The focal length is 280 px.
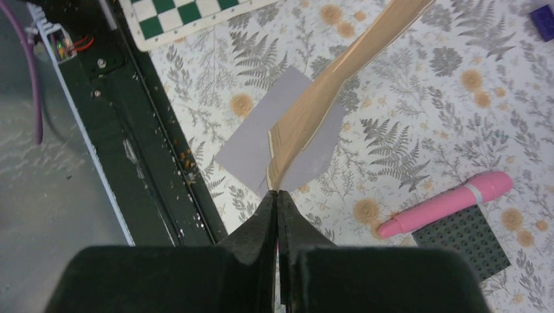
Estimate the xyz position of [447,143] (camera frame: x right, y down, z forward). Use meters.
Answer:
(0.305, -0.029, 0.509)

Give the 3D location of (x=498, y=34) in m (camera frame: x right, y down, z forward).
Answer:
(0.412, -0.238, 0.527)

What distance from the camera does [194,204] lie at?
492mm

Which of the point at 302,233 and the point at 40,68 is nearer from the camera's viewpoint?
the point at 302,233

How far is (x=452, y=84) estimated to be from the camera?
517 mm

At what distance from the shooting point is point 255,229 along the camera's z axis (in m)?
0.090

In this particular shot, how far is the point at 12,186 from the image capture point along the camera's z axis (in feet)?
1.582

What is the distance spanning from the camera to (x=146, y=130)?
0.497m

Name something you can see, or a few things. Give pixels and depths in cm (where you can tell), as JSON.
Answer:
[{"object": "dark studded plate", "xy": [464, 238], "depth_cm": 48.6}, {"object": "letter", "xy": [333, 85]}, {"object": "envelope", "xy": [248, 140], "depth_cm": 50.0}, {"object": "pink cylinder", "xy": [451, 202], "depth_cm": 47.0}]

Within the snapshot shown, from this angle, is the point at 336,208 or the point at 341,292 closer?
the point at 341,292

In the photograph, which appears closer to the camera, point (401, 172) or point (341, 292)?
point (341, 292)

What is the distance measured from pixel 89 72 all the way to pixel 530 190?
820 mm

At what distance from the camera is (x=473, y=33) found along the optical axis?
1.726 feet

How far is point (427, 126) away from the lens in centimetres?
51.0

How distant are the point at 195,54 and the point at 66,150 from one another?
0.283m

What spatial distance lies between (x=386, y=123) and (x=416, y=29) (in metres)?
0.191

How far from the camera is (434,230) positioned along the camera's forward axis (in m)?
0.485

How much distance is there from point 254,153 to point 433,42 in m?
0.393
